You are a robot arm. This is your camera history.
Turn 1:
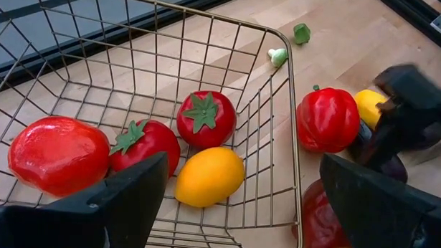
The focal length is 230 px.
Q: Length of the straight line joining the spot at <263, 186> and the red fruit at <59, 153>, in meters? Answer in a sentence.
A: In the real scene, the spot at <263, 186> and the red fruit at <59, 153> are separated by 0.221 m, point to point.
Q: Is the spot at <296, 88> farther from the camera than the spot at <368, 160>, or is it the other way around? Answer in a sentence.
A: Comparing how far the spot at <296, 88> and the spot at <368, 160> are from the camera, the farther is the spot at <296, 88>.
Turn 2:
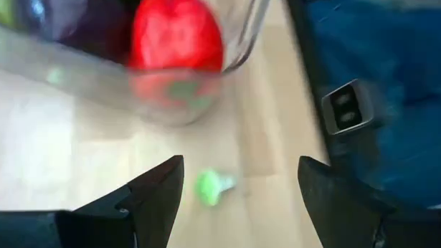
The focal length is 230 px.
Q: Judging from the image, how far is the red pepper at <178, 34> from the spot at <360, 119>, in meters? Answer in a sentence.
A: The distance from the red pepper at <178, 34> to the spot at <360, 119> is 0.172 m.
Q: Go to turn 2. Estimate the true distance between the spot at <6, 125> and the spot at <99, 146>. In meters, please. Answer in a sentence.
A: Measured in 3D, the distance from the spot at <6, 125> to the spot at <99, 146> is 0.069 m.
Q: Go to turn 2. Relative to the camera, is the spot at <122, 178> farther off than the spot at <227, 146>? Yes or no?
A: no
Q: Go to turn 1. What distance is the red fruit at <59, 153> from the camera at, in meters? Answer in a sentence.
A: The red fruit at <59, 153> lies at roughly 0.207 m from the camera.
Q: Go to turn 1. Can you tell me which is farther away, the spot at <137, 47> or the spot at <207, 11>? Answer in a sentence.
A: In terms of distance to the camera, between the spot at <137, 47> and the spot at <207, 11> the larger belongs to the spot at <207, 11>.
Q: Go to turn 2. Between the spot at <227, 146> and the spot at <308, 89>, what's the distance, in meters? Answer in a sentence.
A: The segment joining the spot at <227, 146> and the spot at <308, 89> has a length of 0.121 m.
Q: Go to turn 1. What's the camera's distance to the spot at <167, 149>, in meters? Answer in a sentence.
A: The spot at <167, 149> lies at roughly 0.236 m from the camera.
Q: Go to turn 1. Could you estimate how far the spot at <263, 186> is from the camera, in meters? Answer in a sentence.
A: The spot at <263, 186> appears at a camera distance of 0.290 m.
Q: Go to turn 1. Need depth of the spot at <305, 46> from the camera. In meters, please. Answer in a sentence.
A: The photo places the spot at <305, 46> at a depth of 0.424 m.
